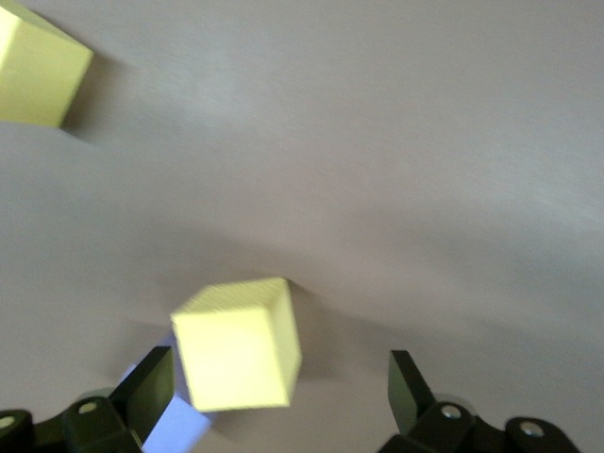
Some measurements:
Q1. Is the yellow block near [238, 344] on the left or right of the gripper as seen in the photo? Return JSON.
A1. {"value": "left"}

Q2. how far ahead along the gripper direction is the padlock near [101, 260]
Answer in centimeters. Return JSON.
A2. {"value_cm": null}

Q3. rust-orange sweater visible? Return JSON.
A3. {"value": false}

